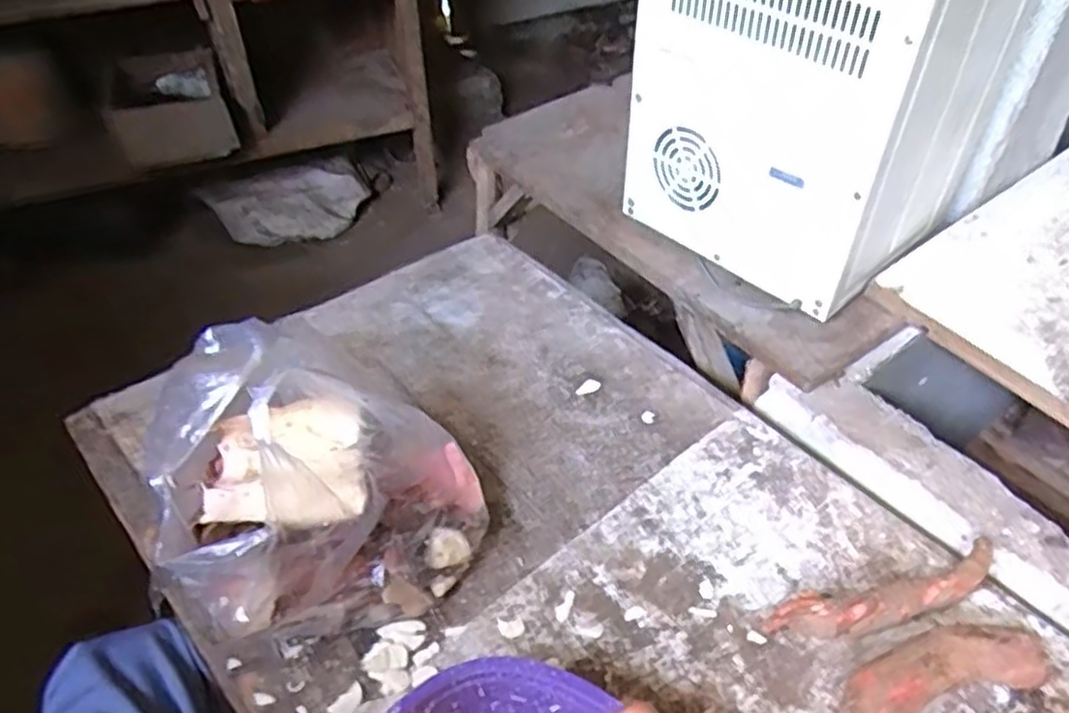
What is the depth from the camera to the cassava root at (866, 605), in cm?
64.9
